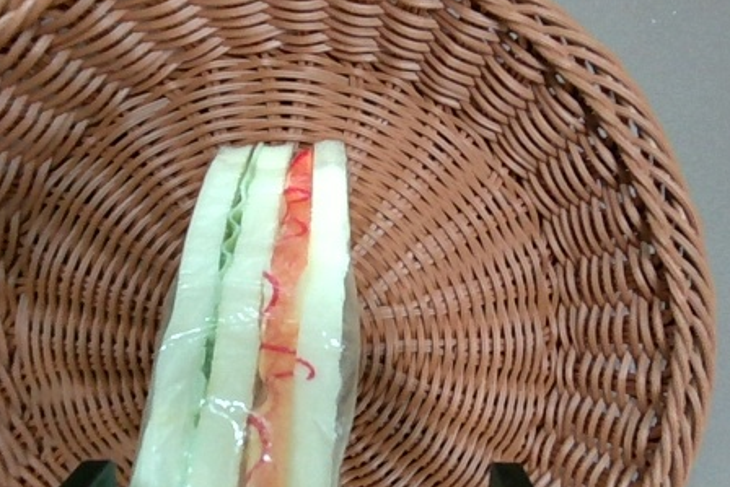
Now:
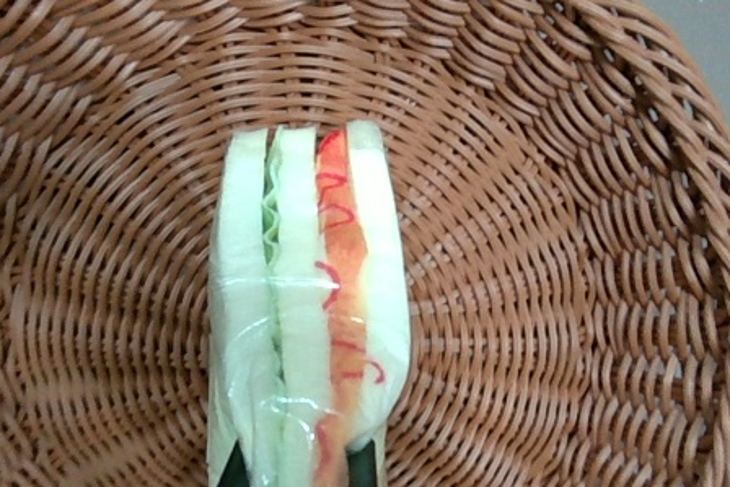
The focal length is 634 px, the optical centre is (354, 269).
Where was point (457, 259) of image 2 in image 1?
[427, 266]
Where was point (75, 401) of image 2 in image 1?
[77, 402]
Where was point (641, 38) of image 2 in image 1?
[588, 64]
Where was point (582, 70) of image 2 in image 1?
[537, 92]
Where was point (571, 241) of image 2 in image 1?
[534, 248]
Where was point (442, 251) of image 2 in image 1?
[413, 259]
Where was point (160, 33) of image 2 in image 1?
[150, 62]
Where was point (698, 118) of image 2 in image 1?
[642, 136]
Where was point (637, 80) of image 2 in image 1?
[586, 102]
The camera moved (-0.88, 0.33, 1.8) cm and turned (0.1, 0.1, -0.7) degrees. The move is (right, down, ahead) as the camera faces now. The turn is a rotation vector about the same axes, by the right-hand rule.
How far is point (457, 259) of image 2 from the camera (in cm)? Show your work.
Same point in image 1: (427, 266)
Lens distortion: small
Without the rotation = (427, 266) rotated by (-0.1, -0.1, 0.7) degrees = (426, 268)
Shift in x = 426 - 457 = -31 px
Pixels from centre = 426 - 354 = 72 px
Depth = (focal length · move right - pixels from centre · move ahead) / shift = (634 · (-0.88) - 72 · 1.8) / (-31) = (-557.92 - 129.6) / (-31) = -687.52 / (-31) = 22.2 cm
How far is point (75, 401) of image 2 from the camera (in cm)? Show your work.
Same point in image 1: (77, 402)
Lens distortion: small
Without the rotation = (77, 402) rotated by (-0.1, -0.1, 0.7) degrees = (74, 400)
Shift in x = 74 - 75 = -1 px, too small to triangulate
Estimated depth ≈ 23.1 cm
